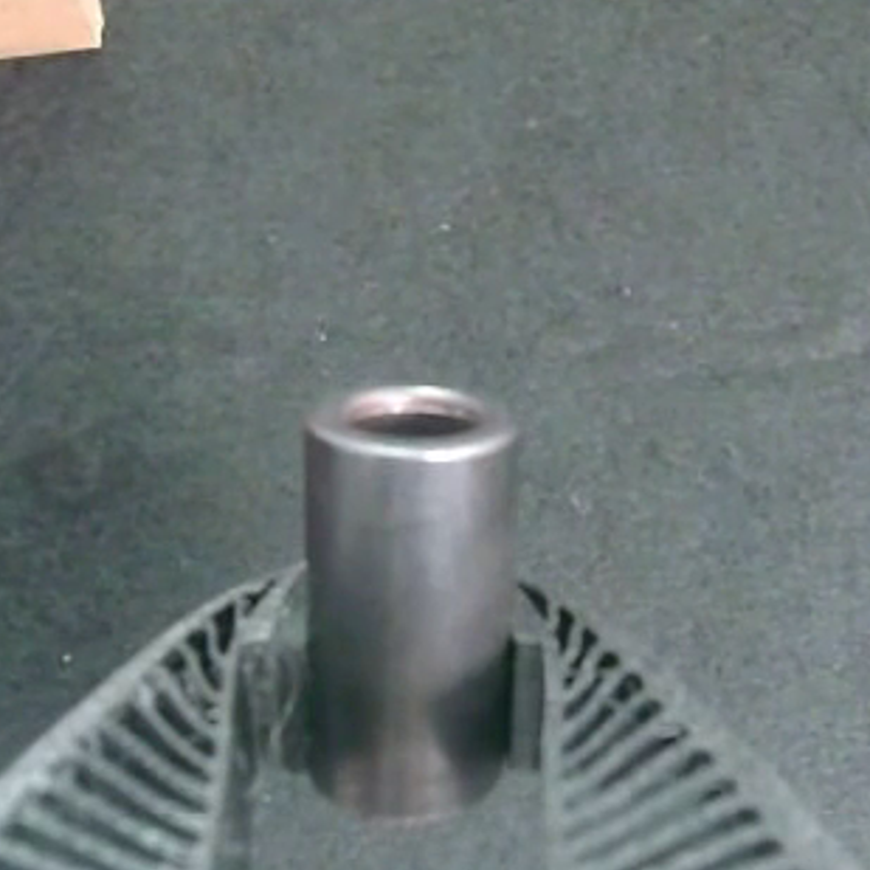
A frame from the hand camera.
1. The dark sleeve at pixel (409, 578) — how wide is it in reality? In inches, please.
0.7
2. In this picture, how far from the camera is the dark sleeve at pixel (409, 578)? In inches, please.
4.4
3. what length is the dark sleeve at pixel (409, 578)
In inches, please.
1.6
